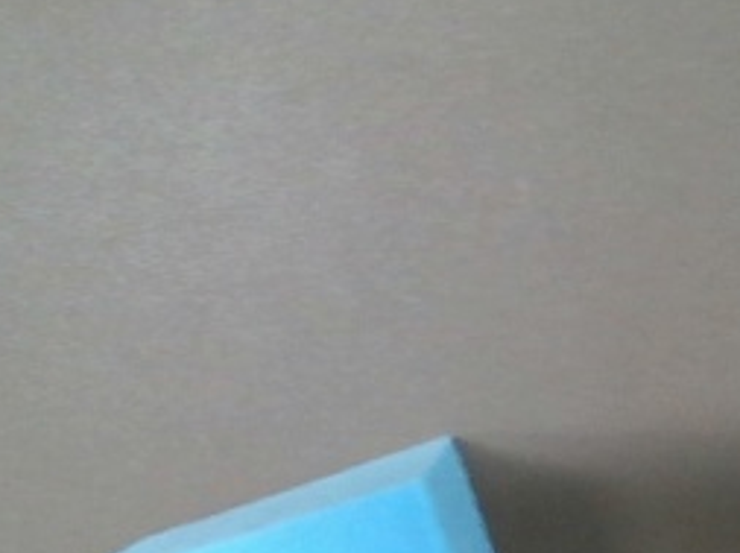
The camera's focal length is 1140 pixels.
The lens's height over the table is 8.3 inches.
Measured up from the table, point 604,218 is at 0.0 inches.
